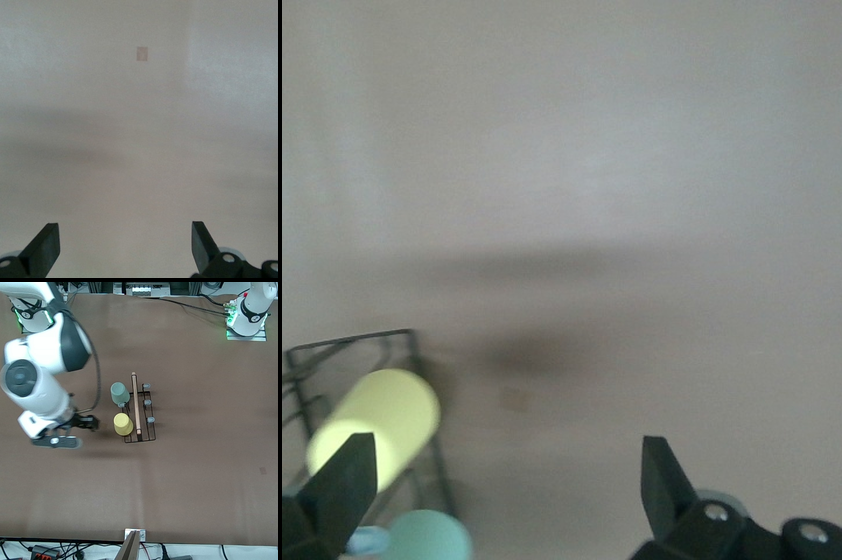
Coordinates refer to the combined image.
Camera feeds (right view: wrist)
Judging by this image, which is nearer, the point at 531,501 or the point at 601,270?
the point at 601,270

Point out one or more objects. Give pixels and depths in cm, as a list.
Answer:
- yellow cup (374, 420): 31.4 cm

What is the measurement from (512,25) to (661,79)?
14.1 cm

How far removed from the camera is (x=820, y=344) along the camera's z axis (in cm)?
43.5

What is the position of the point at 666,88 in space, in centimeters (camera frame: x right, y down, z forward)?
(9.2, -17.0, 40.3)

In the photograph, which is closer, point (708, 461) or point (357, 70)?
point (357, 70)

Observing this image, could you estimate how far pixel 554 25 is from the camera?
0.396m

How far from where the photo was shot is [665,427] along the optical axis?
0.450m

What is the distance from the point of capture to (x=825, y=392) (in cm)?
44.2

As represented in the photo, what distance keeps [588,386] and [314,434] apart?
28.8 centimetres

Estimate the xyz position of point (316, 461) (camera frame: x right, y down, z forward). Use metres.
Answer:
(-0.170, 0.126, 0.303)

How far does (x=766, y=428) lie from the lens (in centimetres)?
44.8

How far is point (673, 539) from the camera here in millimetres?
96

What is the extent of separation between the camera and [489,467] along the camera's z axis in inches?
18.07

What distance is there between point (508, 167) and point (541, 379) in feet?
0.676

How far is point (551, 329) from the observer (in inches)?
17.19

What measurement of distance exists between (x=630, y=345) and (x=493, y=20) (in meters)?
0.322
